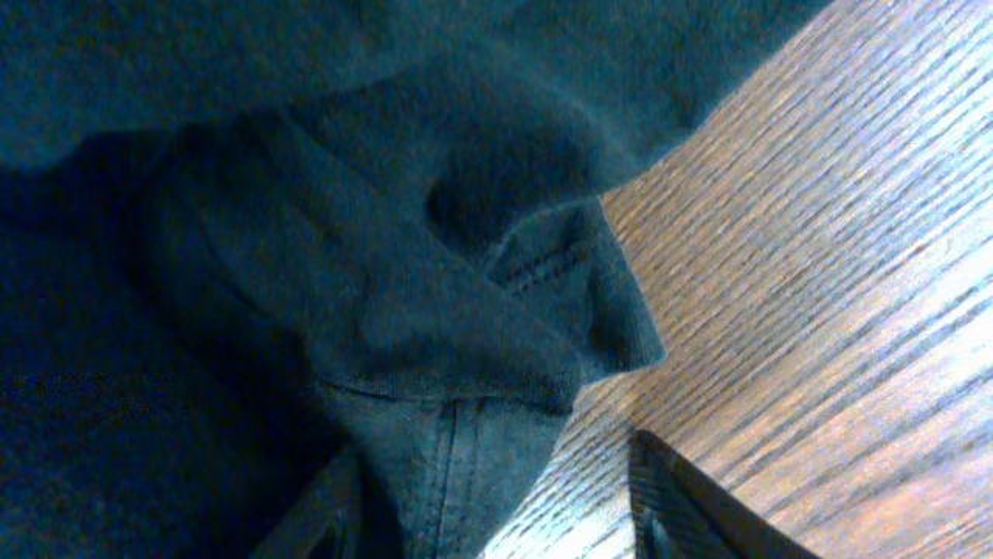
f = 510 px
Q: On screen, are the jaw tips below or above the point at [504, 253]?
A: below
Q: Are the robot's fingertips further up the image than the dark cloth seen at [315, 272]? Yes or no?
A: no
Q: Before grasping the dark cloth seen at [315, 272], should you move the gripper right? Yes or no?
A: no
